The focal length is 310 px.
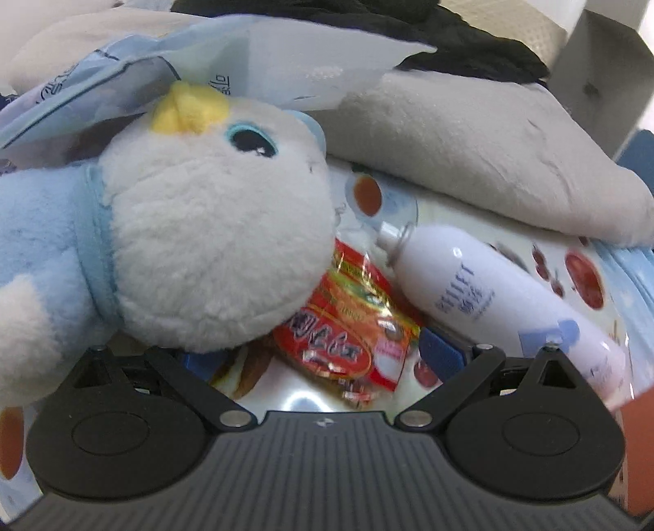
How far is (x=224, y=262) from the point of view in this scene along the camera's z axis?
0.079 m

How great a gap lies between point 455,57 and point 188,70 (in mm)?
421

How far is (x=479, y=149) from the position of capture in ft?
0.750

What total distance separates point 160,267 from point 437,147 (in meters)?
0.225

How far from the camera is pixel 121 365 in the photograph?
7.4 cm

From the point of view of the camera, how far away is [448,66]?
0.335 m

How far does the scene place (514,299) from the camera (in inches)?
5.55

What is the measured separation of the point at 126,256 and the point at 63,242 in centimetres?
2.3

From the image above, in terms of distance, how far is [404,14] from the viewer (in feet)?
1.186

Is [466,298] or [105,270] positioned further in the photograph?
[466,298]

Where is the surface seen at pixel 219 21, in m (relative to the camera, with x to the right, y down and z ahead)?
(-0.037, -0.081, 0.077)

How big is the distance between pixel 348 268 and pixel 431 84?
7.84 inches

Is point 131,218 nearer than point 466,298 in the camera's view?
Yes

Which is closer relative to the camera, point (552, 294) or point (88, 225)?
point (88, 225)

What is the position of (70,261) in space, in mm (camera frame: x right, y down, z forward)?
(-74, 1, 65)

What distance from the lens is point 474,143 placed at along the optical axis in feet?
0.747

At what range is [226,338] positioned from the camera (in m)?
0.093

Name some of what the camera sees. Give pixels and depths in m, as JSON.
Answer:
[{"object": "white spray bottle", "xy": [503, 302], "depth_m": 0.141}, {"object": "plush penguin", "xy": [196, 245], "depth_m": 0.074}, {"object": "grey duvet", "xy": [470, 135], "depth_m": 0.227}, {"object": "red snack packet", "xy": [348, 339], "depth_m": 0.144}, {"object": "blue plastic bag", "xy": [204, 61], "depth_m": 0.089}]
